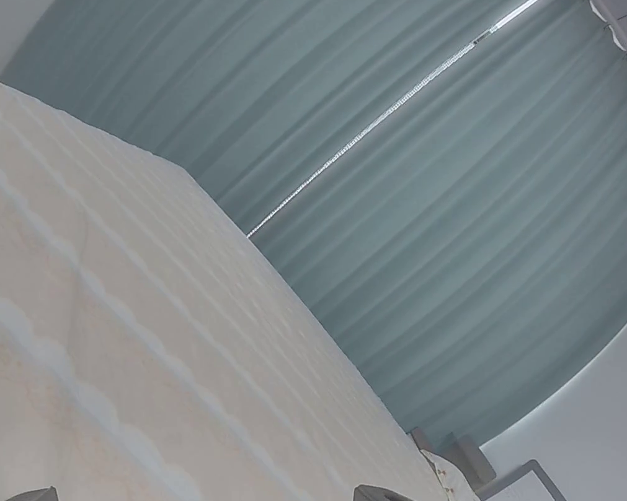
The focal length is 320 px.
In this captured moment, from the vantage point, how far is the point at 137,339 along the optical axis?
6.80 inches

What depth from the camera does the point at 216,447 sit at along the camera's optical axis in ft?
0.529

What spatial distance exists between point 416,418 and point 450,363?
0.352 meters

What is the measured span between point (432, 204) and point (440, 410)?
1068mm

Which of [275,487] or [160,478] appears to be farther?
[275,487]

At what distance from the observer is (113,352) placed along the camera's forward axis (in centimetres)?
14.4

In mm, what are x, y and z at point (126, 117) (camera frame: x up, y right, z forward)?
(693, -833, 1372)

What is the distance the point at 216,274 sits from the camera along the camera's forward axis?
1.466ft

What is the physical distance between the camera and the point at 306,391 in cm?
41.5

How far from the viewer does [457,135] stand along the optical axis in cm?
147.7

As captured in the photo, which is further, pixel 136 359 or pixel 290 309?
pixel 290 309

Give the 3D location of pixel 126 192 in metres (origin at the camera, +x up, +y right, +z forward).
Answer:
(0.086, -0.231, 0.374)

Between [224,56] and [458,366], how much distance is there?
72.52 inches

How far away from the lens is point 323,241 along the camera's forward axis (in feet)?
4.785

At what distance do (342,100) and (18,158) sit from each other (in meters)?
1.418

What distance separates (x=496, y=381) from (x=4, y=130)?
2109 mm

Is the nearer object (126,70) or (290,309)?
(290,309)

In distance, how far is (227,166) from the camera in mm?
1412

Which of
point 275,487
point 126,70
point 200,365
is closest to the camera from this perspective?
point 275,487

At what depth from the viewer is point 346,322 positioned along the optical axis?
1486 mm

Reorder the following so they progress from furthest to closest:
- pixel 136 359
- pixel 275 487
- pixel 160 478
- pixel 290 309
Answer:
1. pixel 290 309
2. pixel 275 487
3. pixel 136 359
4. pixel 160 478

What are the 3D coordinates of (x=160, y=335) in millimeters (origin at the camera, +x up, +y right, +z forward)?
(-57, -104, 199)

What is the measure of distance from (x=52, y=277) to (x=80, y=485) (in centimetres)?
12.1
